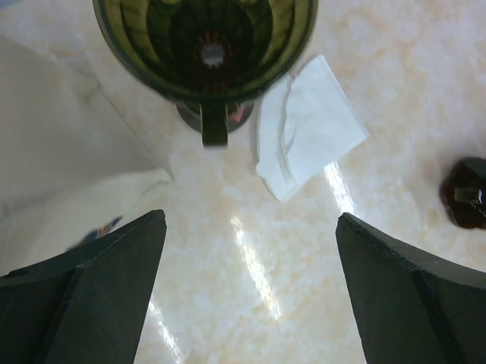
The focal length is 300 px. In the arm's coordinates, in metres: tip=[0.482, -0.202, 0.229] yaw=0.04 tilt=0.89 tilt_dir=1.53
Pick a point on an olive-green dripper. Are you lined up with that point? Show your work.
Olive-green dripper: pixel (220, 53)
Where the gripper would land if it went straight down: (233, 201)
Offset right in the image ≈ -0.015 m
Offset up in the image ≈ 0.113 m
Image right, in the arm's axes = (cos(yaw), sin(yaw)) = (cos(0.04), sin(0.04)) = (0.999, 0.040)
Image up, in the arm's axes = (-sin(yaw), cos(yaw)) = (-0.040, 0.999)
Move = offset right · image right + offset up · image up = -0.015 · (0.999, 0.040) + 0.113 · (-0.040, 0.999) = (-0.020, 0.112) m
Goal = tip + move = (0.482, -0.202) + (-0.020, 0.112) = (0.462, -0.090) m
Distance to move = √((-0.020)² + 0.112²) = 0.114 m
Lined up (within 0.02 m)? 0.114 ≥ 0.02, so no
